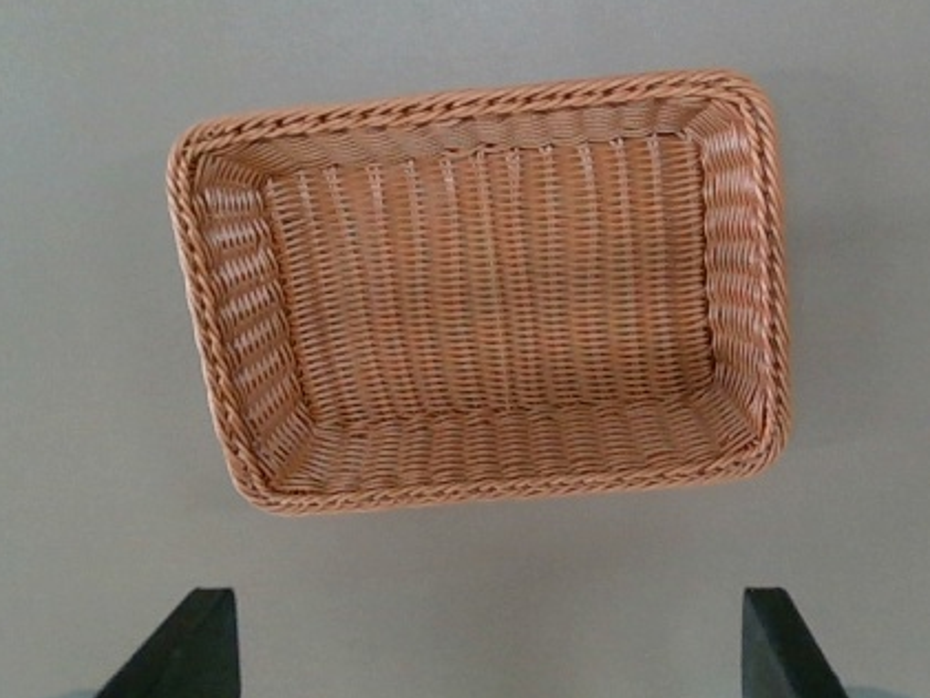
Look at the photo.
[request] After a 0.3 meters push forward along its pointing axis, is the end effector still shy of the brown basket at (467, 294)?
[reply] yes
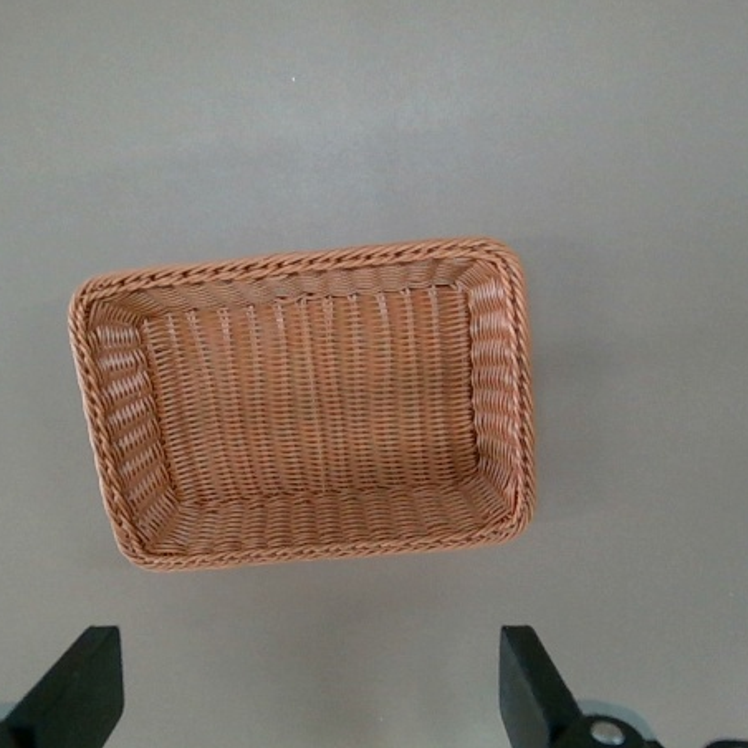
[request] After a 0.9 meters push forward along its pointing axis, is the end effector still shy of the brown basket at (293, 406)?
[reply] no
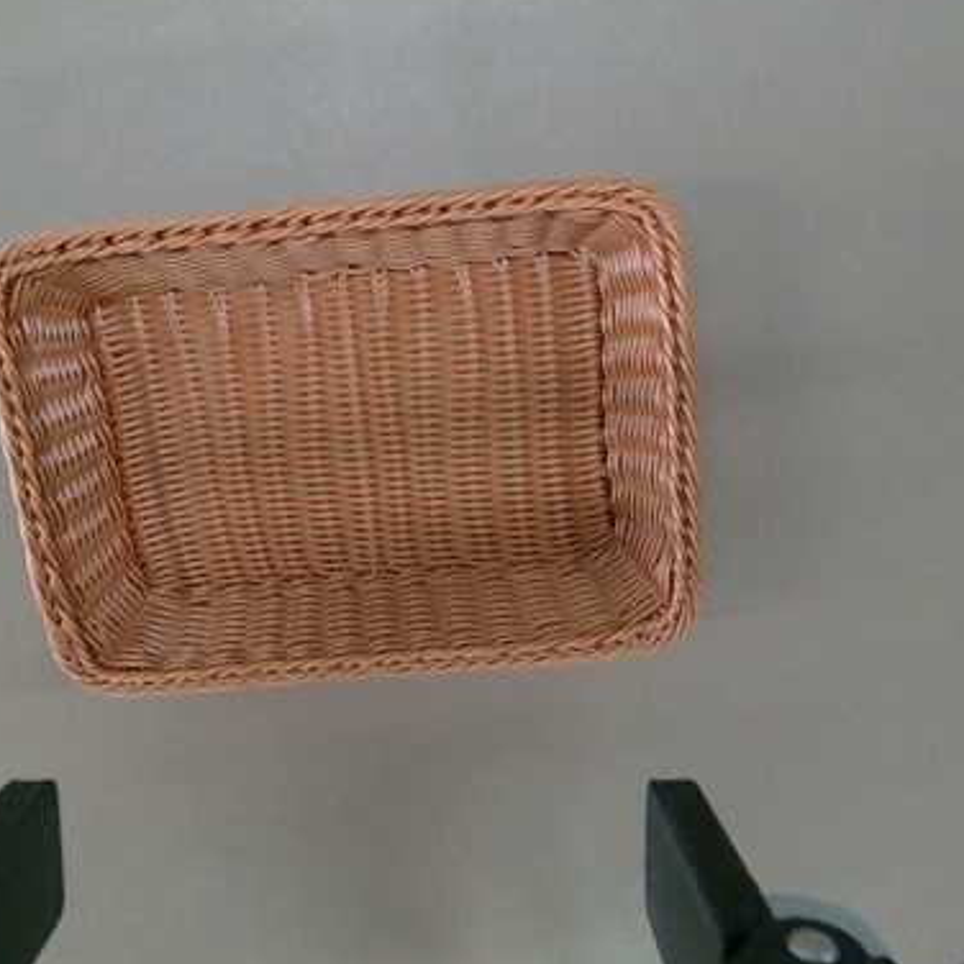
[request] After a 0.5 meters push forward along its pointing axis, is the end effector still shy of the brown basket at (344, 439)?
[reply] no
